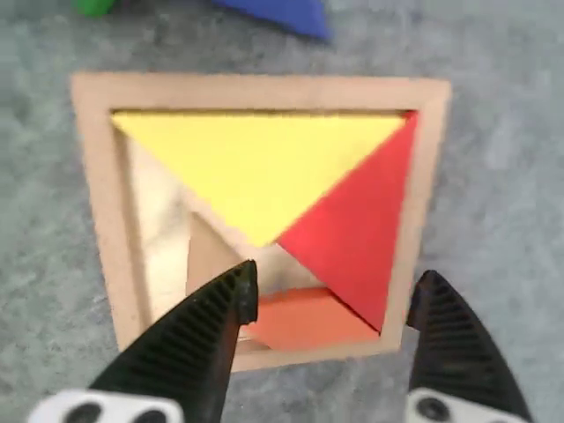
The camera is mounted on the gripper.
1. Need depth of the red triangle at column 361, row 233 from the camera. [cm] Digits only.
16
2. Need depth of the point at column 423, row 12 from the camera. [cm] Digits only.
14
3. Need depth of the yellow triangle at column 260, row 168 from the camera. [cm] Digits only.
14
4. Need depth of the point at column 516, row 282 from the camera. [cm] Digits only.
20
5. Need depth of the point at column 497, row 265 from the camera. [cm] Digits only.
19
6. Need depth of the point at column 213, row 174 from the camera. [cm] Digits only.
14
